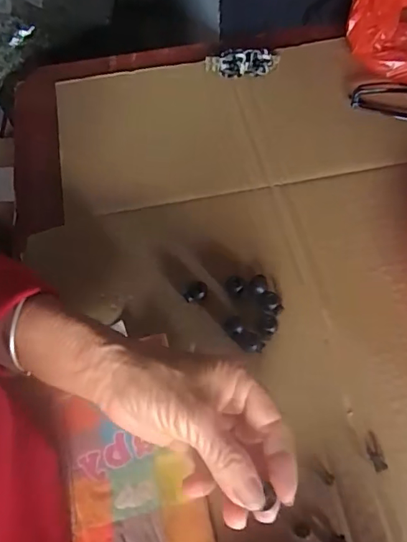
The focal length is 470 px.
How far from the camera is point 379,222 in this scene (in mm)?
419

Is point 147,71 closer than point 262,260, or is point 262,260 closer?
point 262,260

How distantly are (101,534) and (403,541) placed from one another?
0.191 m

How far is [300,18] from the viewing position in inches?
21.91

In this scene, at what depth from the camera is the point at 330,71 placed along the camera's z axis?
0.500 metres

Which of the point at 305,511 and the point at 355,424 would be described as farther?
the point at 355,424

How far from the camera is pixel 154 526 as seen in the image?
0.993 ft

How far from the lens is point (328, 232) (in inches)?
16.25

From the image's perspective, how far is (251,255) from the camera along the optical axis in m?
0.398

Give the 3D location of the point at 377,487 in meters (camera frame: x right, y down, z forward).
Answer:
(0.114, 0.142, 0.317)

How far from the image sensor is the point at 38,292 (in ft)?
1.011

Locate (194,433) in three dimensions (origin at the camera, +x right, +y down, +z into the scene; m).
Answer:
(-0.005, 0.089, 0.259)

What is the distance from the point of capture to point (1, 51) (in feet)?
2.534

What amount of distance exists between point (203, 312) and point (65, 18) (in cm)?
67.0

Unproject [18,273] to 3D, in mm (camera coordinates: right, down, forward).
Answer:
(-127, 2, 317)

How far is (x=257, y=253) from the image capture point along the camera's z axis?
1.306 feet

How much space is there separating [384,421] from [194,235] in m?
0.207

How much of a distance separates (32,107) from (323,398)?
0.434 metres

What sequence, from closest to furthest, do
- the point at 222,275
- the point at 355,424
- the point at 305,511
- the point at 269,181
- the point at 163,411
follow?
1. the point at 163,411
2. the point at 305,511
3. the point at 355,424
4. the point at 222,275
5. the point at 269,181

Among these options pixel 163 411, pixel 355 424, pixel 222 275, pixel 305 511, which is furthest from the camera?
pixel 222 275

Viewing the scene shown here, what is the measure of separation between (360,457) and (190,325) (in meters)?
0.153

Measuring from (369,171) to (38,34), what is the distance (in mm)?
628

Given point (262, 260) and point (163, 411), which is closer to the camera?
point (163, 411)
